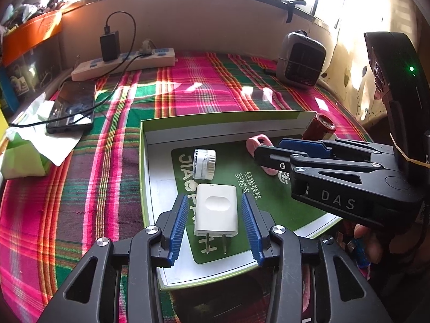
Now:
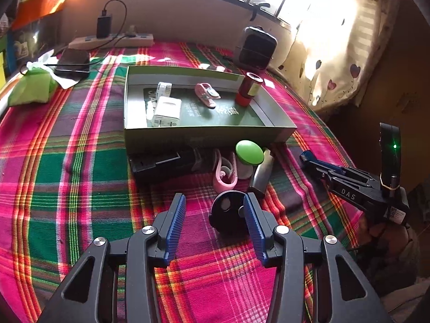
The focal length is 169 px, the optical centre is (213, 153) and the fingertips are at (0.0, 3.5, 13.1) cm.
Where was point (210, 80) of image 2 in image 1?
[263, 124]
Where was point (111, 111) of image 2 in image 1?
[128, 202]
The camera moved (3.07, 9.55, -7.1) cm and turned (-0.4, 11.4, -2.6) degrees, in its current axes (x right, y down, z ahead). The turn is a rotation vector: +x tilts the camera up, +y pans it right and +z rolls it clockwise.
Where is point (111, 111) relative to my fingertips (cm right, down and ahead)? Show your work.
In image 1: (128, 202)
Lens distortion: too large to triangulate
Depth ≈ 18.9 cm
Right of the camera ≈ -13.5 cm
Down from the camera ≈ -5.7 cm
From the fingertips = (right, down, depth) - fingertips = (-13.5, -5.7, 18.9) - (0.0, 3.5, 13.1) = (-13.5, -9.2, 5.8) cm
If I closed now, would that point be between the fingertips? no
